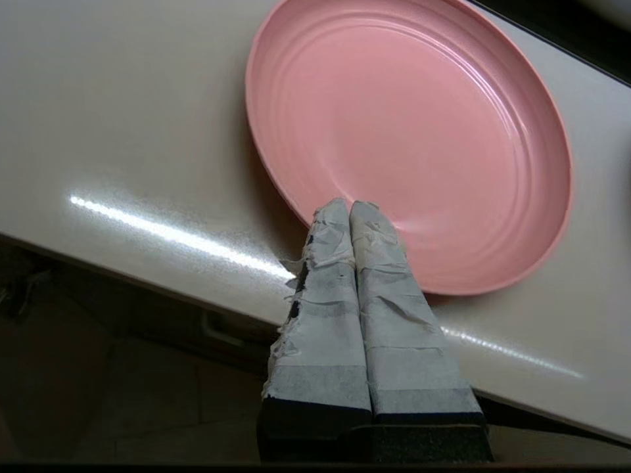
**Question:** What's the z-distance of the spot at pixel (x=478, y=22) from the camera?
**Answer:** about 27.5 cm

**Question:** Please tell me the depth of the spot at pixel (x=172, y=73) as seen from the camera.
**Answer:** about 21.9 cm

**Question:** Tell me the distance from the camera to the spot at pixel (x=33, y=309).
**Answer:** about 33.8 cm

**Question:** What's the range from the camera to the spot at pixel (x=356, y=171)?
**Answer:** about 23.7 cm

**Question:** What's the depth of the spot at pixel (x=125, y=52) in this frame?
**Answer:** about 21.4 cm

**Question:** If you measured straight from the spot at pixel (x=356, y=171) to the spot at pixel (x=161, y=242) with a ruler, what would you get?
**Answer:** about 11.1 cm

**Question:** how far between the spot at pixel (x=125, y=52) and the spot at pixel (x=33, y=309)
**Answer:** about 23.6 cm

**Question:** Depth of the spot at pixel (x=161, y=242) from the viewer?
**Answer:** about 18.9 cm

